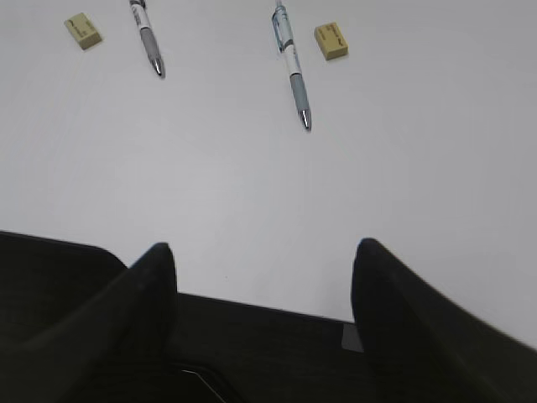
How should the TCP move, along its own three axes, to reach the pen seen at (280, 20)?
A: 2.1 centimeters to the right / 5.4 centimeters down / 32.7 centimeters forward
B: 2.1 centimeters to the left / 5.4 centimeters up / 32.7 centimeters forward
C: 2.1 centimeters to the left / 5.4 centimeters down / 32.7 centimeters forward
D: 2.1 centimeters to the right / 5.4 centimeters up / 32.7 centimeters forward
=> D
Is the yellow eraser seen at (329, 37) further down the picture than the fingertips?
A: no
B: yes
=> A
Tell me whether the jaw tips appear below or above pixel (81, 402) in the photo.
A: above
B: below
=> A
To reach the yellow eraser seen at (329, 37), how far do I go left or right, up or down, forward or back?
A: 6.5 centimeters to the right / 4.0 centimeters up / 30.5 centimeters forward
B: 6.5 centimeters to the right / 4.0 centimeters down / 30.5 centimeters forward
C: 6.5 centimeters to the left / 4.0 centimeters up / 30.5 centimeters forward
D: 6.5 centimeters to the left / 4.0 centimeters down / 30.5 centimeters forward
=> A
